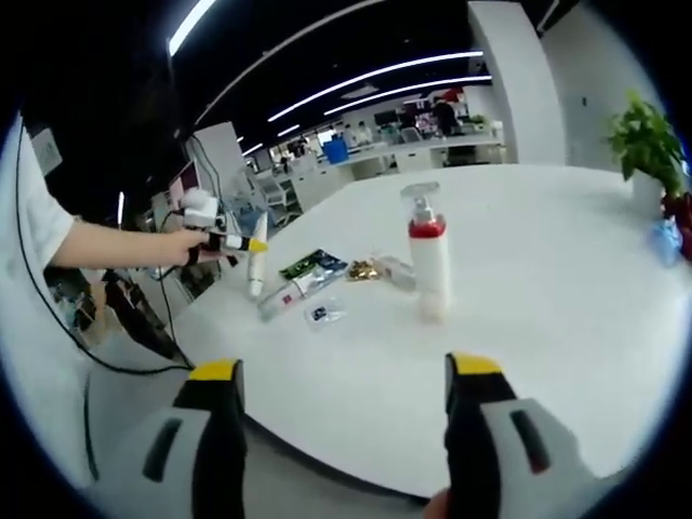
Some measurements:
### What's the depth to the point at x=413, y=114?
3.966 m

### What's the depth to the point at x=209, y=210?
0.365 m

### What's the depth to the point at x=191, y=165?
0.563 m

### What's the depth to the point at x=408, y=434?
0.157 m

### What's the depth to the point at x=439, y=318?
0.269 m

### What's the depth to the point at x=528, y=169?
0.686 m

